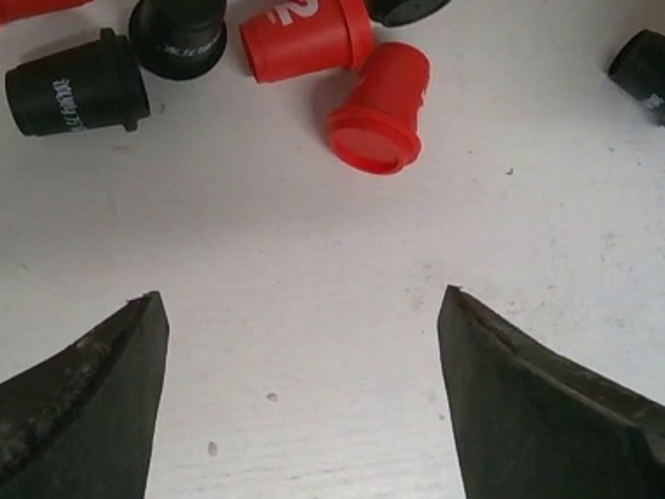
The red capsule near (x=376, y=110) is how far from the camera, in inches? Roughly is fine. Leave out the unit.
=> 10
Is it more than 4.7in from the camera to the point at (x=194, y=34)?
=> Yep.
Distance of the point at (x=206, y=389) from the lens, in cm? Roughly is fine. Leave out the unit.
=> 26
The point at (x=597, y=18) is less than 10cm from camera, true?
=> Nope.
